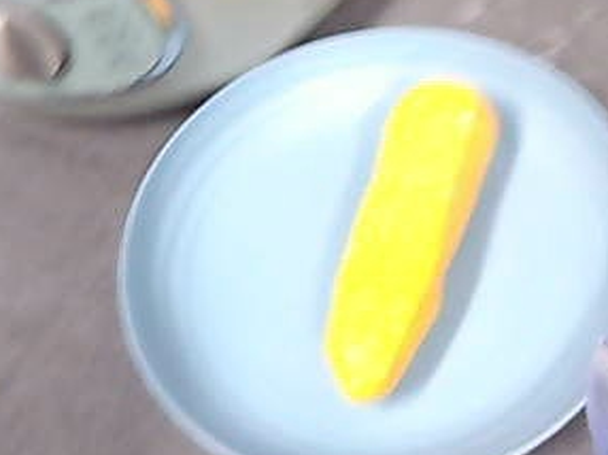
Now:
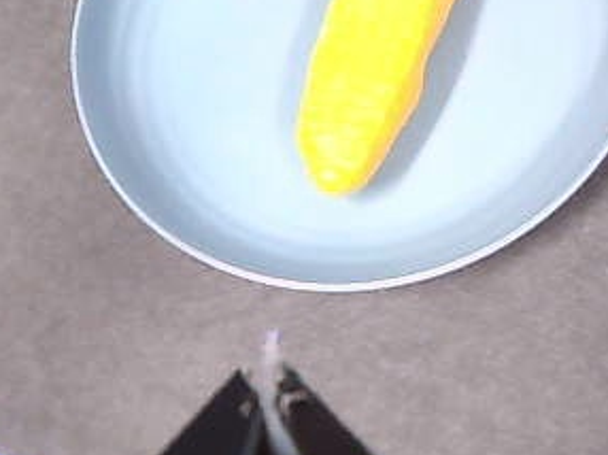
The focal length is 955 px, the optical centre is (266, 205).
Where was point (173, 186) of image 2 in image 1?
[211, 392]
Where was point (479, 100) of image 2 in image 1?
[494, 313]
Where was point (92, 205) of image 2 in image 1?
[134, 410]
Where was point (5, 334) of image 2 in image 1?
out of view
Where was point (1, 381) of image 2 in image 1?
out of view
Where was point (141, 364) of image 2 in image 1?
out of view
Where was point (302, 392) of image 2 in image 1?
on the gripper
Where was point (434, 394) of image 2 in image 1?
out of view
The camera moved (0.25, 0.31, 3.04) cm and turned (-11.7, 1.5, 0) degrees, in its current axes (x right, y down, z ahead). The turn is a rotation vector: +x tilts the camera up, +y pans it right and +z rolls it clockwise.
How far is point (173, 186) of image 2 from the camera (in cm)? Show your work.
Match in image 1: (211, 392)
Lens distortion: small
With the camera's turn undone = (211, 392) rotated by (11.7, -1.5, 0) degrees = (187, 195)
Shift in x = 187 - 173 = 14 px
Pixels from centre = 187 - 266 = -79 px
Depth = (focal length * move right - pixels from centre * move ahead) / shift = (955 * 0.25 - (-79) * 3.04) / 14 = (238.75 - (-240.16)) / 14 = 478.91 / 14 = 34.2 cm
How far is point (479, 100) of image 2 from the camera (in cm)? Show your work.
Match in image 1: (494, 313)
Lens distortion: small
With the camera's turn undone = (494, 313) rotated by (11.7, -1.5, 0) degrees = (467, 117)
Shift in y = 117 - 100 = 17 px
Pixels from centre = 117 - 205 = -88 px
Depth = (focal length * move down - pixels from centre * move ahead) / shift = (955 * 0.31 - (-88) * 3.04) / 17 = (296.05 - (-267.52)) / 17 = 563.57 / 17 = 33.2 cm
